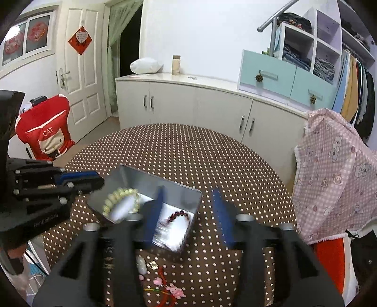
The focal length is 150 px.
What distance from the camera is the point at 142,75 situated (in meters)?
1.154

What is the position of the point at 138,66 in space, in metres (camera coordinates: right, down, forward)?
(-0.476, -0.840, 1.166)

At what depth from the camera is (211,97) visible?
2.885ft

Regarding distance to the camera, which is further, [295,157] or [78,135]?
[78,135]

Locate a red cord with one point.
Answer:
(162, 276)

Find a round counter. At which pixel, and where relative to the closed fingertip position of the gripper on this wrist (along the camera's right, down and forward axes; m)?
(188, 150), offset (0.000, -0.044, 0.246)

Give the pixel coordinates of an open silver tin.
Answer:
(165, 187)

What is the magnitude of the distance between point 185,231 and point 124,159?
224 mm

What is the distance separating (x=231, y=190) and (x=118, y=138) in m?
0.339

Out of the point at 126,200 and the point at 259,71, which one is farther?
the point at 259,71

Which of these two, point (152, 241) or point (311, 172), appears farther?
point (311, 172)

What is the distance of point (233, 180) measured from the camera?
0.989 feet

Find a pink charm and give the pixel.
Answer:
[175,290]

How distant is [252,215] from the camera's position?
0.231 m

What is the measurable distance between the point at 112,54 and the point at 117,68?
0.966 feet

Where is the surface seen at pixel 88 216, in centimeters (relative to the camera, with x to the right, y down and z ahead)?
(-17.6, 11.0, 19.6)

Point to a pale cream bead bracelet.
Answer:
(120,200)

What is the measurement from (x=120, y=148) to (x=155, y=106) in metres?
0.792

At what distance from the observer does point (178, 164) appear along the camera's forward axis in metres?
0.331

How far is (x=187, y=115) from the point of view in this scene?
1.008 m

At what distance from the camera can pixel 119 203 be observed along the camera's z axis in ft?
0.725

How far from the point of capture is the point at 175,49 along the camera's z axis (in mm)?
1175
